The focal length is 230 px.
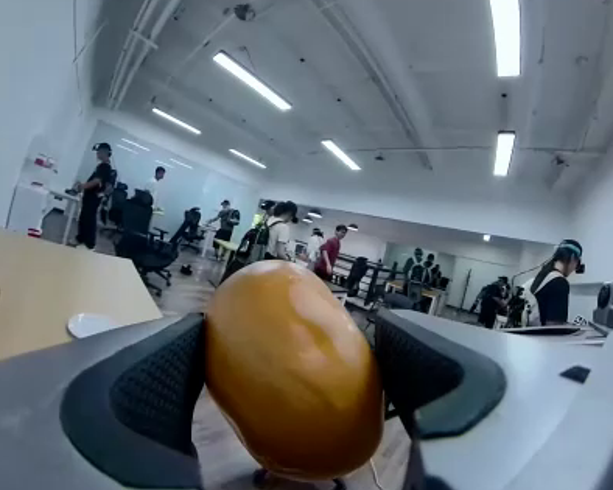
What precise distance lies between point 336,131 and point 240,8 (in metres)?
3.343

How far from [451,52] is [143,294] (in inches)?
127.55

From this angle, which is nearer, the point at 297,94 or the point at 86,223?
the point at 86,223

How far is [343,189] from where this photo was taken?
529.3cm

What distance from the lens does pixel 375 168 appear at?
5.067m

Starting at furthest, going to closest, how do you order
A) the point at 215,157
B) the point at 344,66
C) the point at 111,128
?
the point at 215,157 → the point at 111,128 → the point at 344,66

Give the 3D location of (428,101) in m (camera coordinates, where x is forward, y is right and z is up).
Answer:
(2.647, 1.711, 1.868)

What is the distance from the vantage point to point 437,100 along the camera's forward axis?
256.6cm

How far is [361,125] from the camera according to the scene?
3842 mm

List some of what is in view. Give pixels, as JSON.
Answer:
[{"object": "food", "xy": [294, 367]}]

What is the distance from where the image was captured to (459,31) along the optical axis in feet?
4.861

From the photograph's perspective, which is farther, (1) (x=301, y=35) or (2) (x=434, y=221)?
(2) (x=434, y=221)

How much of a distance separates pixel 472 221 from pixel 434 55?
3448 millimetres

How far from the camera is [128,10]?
4.773 ft

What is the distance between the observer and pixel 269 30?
2083 mm

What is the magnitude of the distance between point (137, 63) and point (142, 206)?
1.813 meters

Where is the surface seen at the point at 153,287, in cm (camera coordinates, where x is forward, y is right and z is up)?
(238.3, -171.7, -53.4)

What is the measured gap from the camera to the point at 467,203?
14.131 ft
